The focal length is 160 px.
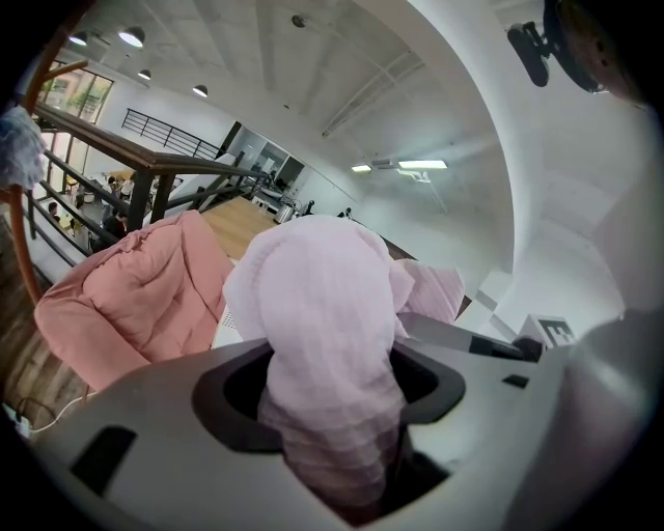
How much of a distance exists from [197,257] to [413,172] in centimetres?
350.3

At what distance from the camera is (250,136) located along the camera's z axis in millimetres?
4133

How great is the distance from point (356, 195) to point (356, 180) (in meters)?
0.54

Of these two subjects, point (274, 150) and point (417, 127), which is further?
point (274, 150)

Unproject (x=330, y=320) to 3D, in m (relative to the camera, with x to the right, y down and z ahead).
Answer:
(-0.001, 0.030, 0.076)

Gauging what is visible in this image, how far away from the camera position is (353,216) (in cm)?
587.1

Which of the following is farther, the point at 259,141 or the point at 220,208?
the point at 259,141

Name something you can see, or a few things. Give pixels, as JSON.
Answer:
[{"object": "cushion", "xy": [134, 290]}]

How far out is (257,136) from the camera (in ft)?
13.72

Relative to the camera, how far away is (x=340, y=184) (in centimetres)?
536.2

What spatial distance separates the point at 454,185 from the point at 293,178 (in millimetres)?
4802

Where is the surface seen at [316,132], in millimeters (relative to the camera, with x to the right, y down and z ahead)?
(-475, -4214, 4210)

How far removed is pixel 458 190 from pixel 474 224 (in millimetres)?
759

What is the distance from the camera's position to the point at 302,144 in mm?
4362

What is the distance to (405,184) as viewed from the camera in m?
4.00

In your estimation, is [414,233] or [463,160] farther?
[414,233]

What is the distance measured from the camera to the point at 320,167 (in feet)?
16.13

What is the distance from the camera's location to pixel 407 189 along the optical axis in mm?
4055
